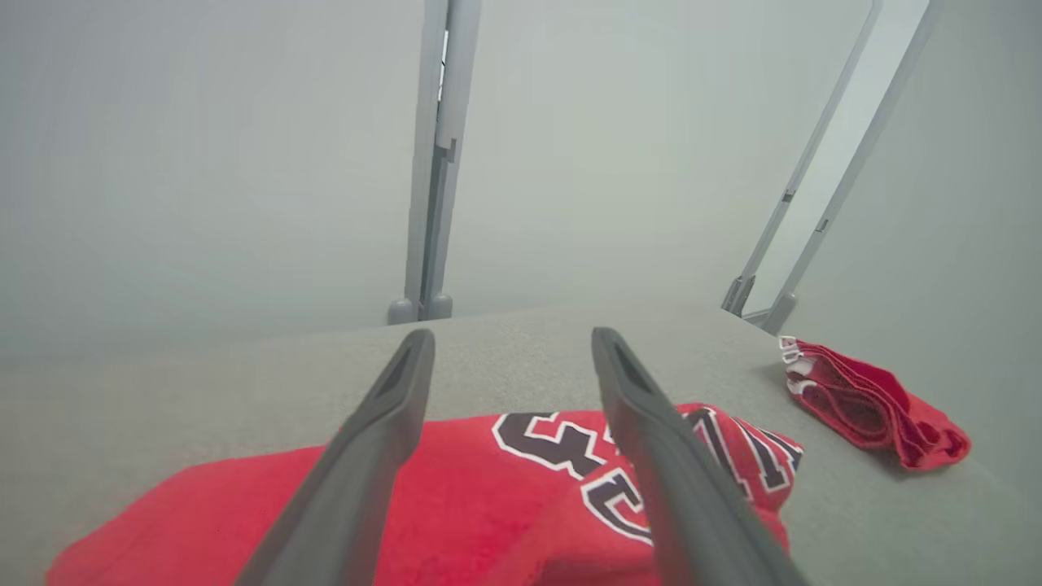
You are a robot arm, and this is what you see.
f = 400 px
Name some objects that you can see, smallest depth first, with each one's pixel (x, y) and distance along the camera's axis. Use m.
- folded red cloth: [533, 499]; 0.179 m
- folded red cloth: [864, 402]; 0.344 m

